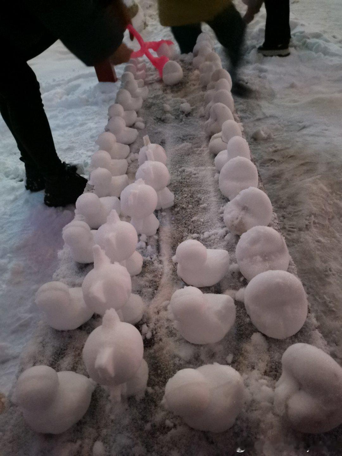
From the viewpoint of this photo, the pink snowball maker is 1.348 metres away.
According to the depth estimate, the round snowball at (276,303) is 0.612 metres from the camera.
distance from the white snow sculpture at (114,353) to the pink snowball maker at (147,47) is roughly 1.037 metres
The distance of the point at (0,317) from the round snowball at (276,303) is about 0.518 metres.
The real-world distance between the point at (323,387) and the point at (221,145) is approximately 0.505 metres.
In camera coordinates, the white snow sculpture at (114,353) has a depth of 0.552 metres.
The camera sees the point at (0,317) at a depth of 0.862 metres.
